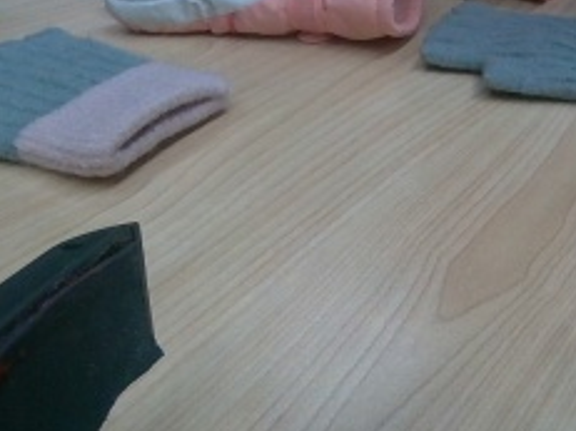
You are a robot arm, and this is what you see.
depth of the grey knit glove at 61,108
Answer in cm. Format: JSON
=> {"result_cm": 25.5}
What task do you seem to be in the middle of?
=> Possibly sorting or picking up gloves
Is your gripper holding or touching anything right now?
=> Nothing that can be seen
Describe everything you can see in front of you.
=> A light wood-grain surface fills most of the view. Near the top are a grey-blue knitted item with a pale pinkish cuff on the left, a shiny pink and pale blue item in the middle, and a grey-blue knitted piece that looks like part of a glove on the right. A dark green or black object with a flat, angular shape sticks in from the lower left.
